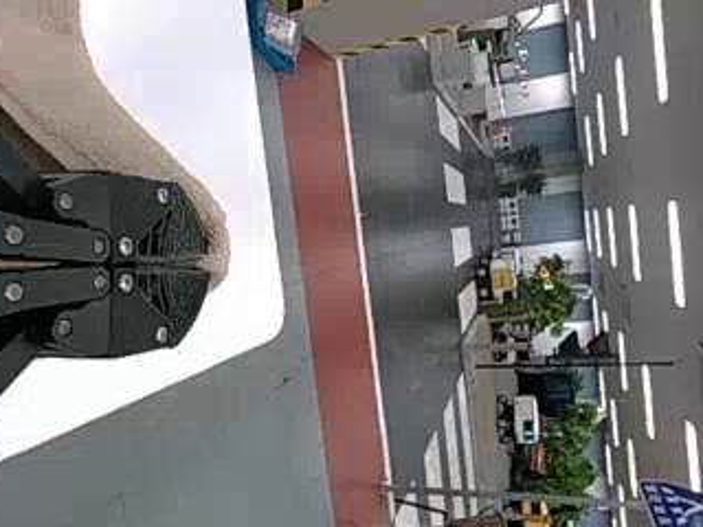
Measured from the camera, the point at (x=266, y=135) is 219 cm away.
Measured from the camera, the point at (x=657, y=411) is 704 cm away.
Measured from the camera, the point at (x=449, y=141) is 717 cm away.
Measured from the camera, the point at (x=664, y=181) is 578 cm away.
